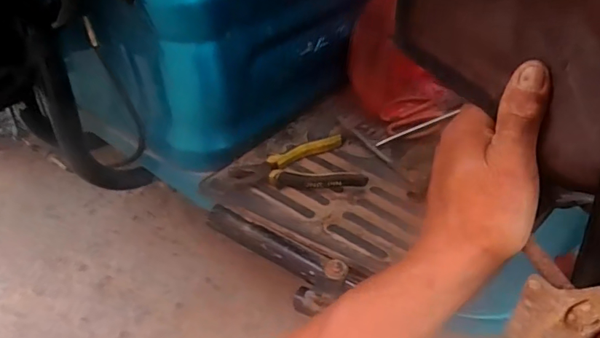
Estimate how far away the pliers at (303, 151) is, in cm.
65.3
